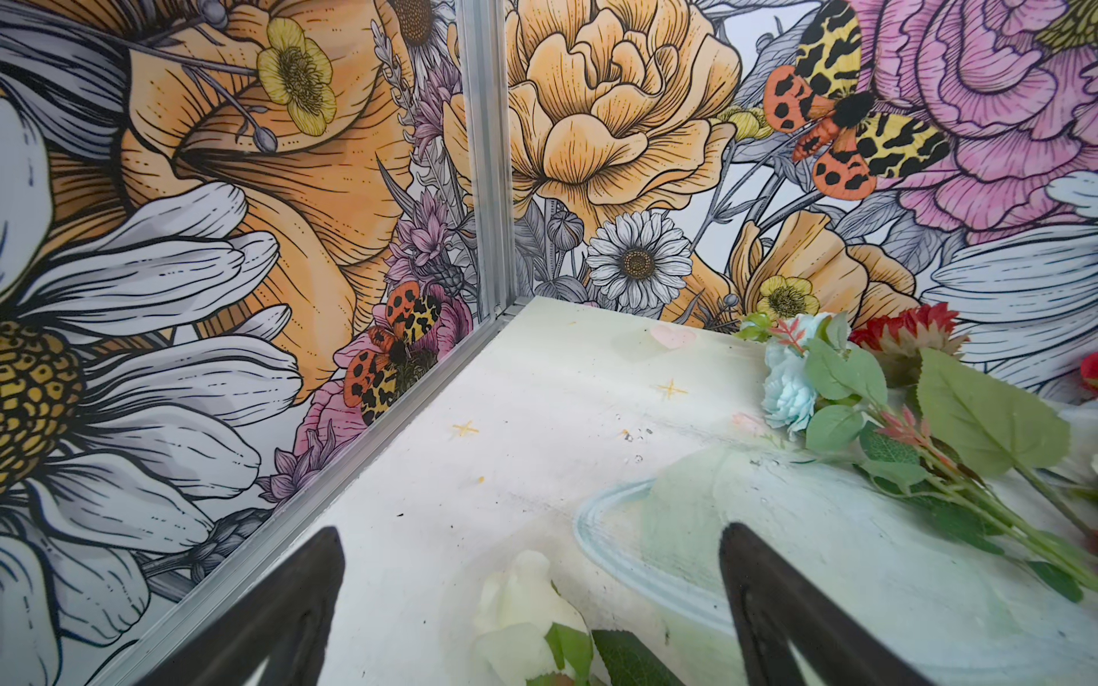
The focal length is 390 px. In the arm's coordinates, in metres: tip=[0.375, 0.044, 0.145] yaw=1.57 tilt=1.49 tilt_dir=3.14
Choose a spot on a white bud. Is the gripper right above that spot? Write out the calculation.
White bud: pixel (523, 606)
Spot straight below the gripper: below the picture
Offset right in the picture ≈ -0.009 m
Offset up in the picture ≈ 0.034 m
Picture right, in the arm's axes = (cos(yaw), sin(yaw)) = (cos(1.57), sin(1.57)) = (0.001, 1.000)
Picture up, in the arm's axes = (-sin(yaw), cos(yaw)) = (-1.000, 0.001)
Move = offset right × picture right + offset up × picture up = -0.009 × (0.001, 1.000) + 0.034 × (-1.000, 0.001) = (-0.034, -0.009) m
New position = tip + move = (0.375, 0.044) + (-0.034, -0.009) = (0.341, 0.035) m
Length of the move = √((-0.034)² + (-0.009)²) = 0.035 m
Lined up (within 0.02 m)? 0.035 ≥ 0.02, so no
